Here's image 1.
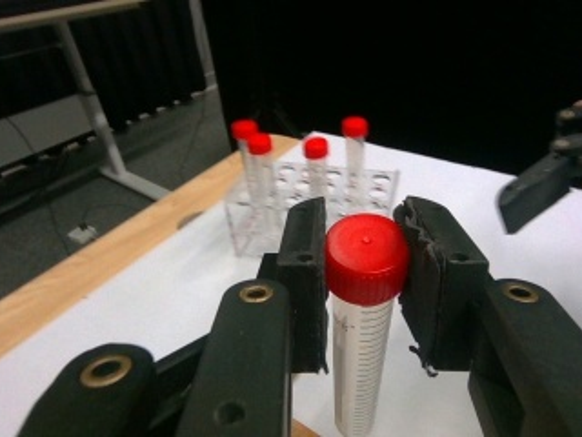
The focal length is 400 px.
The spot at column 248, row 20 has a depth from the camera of 52.7 inches.
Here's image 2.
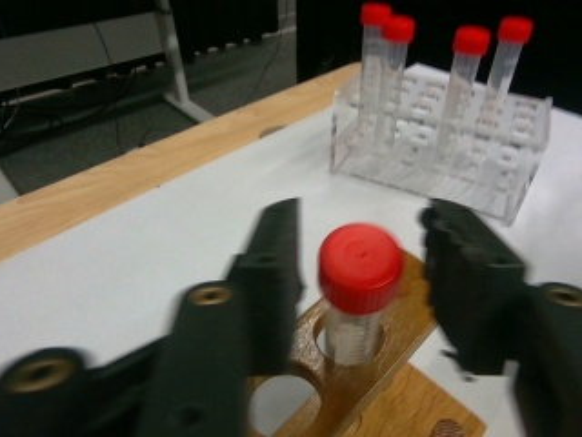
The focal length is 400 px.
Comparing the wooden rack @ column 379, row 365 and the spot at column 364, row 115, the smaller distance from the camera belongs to the wooden rack @ column 379, row 365.
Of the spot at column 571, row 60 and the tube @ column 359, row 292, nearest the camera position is the tube @ column 359, row 292.
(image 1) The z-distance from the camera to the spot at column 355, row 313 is 3.4 inches.
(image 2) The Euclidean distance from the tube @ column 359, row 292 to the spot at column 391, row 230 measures 8.7 inches.
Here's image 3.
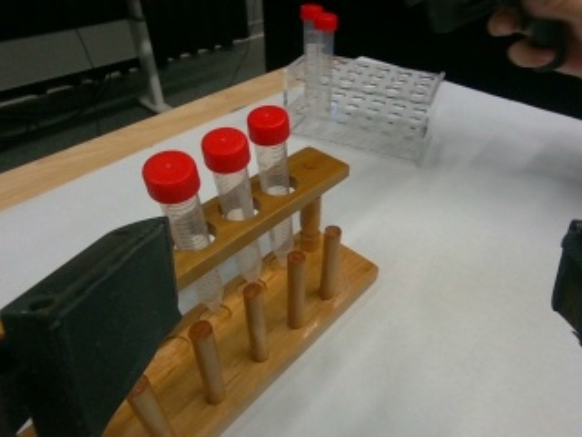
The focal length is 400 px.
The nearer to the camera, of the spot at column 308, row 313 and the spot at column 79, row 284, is the spot at column 79, row 284.
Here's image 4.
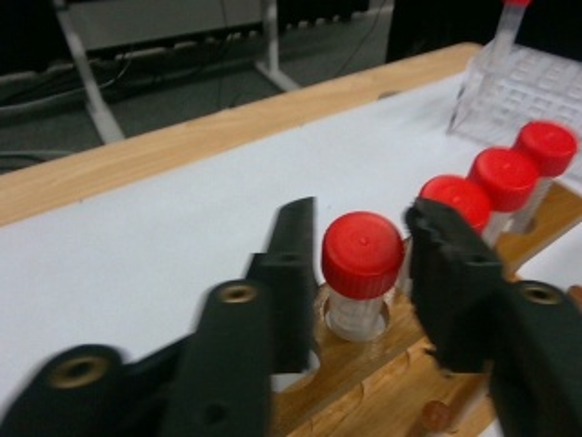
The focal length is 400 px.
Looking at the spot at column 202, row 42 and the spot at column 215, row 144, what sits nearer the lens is the spot at column 215, row 144.
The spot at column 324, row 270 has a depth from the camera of 3.5 inches.
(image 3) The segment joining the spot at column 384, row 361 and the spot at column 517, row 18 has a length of 10.7 inches.
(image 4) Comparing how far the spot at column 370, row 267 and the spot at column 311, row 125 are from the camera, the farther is the spot at column 311, row 125.
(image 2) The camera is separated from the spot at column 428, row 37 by 44.0 inches.
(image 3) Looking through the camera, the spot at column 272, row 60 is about 61.8 inches away.
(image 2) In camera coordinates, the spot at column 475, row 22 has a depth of 38.4 inches.
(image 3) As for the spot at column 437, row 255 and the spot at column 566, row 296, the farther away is the spot at column 437, row 255.
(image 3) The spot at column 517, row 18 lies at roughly 11.3 inches from the camera.
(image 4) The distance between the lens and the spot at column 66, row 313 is 9.3 inches.
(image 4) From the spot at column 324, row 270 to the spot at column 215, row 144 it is 13.0 inches.
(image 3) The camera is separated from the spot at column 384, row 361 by 9.3 inches.
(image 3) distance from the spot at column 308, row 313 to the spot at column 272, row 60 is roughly 58.6 inches
